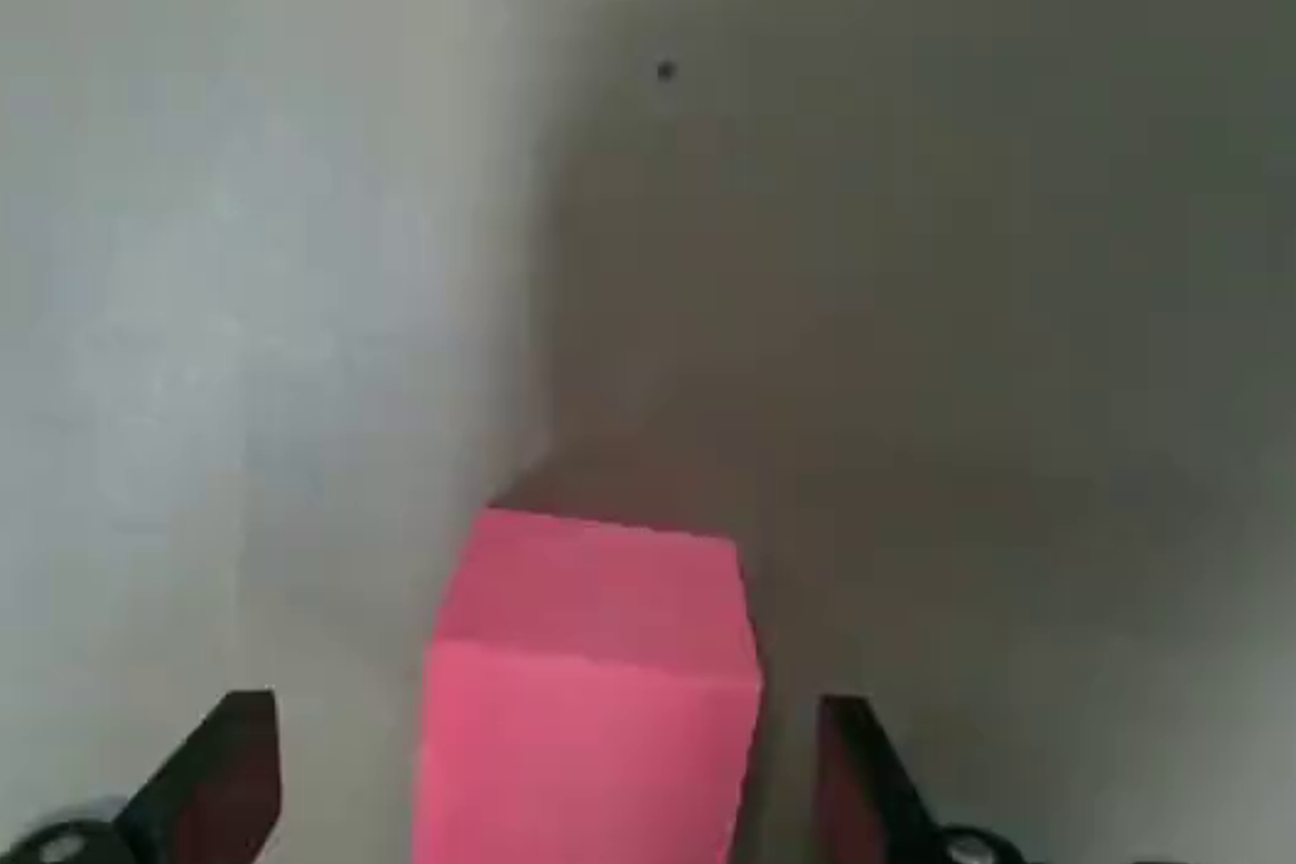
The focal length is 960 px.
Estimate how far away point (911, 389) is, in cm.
21.2
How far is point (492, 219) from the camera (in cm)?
20.5
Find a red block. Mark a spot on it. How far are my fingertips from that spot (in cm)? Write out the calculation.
Where the fingertips would meet: pixel (552, 713), depth ≈ 15.6 cm
Red block: pixel (590, 666), depth ≈ 16.6 cm
Ahead = object depth - fingertip depth = 16.6 - 15.6 = 1.0 cm
Right of the fingertips ≈ 0.6 cm
Down from the fingertips ≈ -0.5 cm
Distance = sqrt(ahead^2 + right^2 + down^2) = sqrt(1.0^2 + 0.6^2 + (-0.5)^2) = 1.3 cm
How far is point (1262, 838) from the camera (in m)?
0.242
